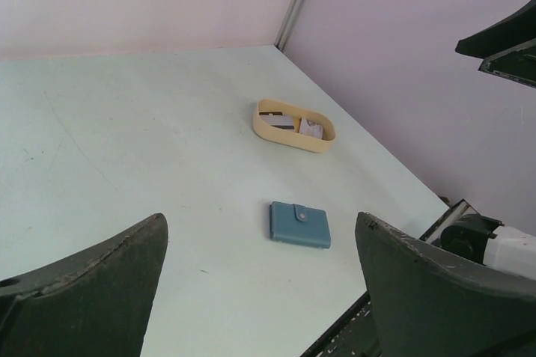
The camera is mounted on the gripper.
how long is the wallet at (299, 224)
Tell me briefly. Estimated 0.107 m.
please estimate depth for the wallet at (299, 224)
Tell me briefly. Roughly 0.548 m from the viewpoint.
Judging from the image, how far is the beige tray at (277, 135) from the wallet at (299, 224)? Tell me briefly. It's about 0.220 m.
